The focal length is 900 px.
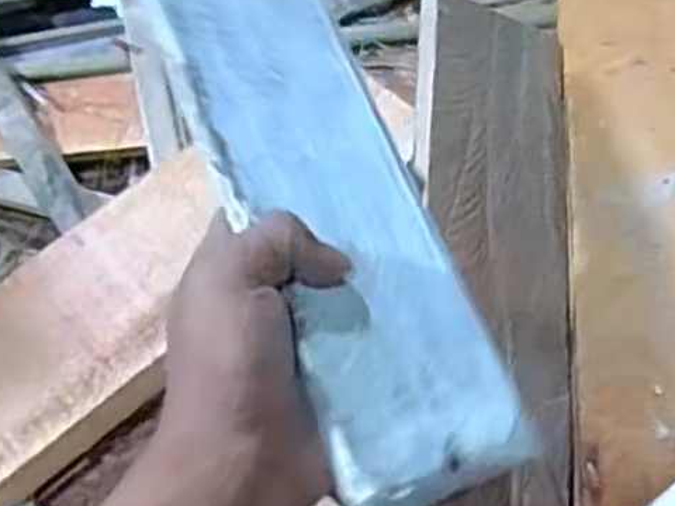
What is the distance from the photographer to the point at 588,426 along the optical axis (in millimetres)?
449

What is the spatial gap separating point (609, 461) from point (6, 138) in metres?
0.42

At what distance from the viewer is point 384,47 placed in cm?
63.0

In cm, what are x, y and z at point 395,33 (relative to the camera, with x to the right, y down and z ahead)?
(4.4, -15.3, 63.5)

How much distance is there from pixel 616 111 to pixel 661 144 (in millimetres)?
34

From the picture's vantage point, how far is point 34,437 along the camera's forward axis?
503 mm

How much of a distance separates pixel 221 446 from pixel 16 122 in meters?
0.39

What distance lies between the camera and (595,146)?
515 mm

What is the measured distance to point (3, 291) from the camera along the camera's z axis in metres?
0.54

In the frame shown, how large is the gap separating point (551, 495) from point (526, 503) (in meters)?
0.02

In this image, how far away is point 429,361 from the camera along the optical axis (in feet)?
1.11

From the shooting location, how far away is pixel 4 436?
1.659 ft

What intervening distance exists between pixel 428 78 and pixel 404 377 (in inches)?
9.39

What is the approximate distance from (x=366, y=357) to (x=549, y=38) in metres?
0.32

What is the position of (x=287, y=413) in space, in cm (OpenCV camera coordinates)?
(-1.5, 5.4, 30.8)

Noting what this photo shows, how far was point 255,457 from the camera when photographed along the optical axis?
0.30 m

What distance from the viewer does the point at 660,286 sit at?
1.573ft

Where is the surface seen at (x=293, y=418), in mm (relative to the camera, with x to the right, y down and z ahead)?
(-13, 56, 310)
